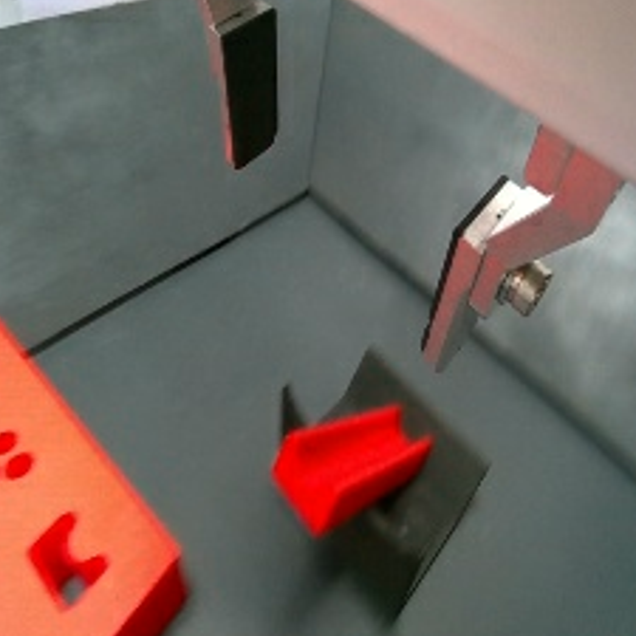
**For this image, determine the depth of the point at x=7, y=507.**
approx. 26.4 cm

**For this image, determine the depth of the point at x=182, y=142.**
approx. 47.3 cm

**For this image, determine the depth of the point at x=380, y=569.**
approx. 28.7 cm

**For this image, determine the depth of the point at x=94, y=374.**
approx. 38.7 cm

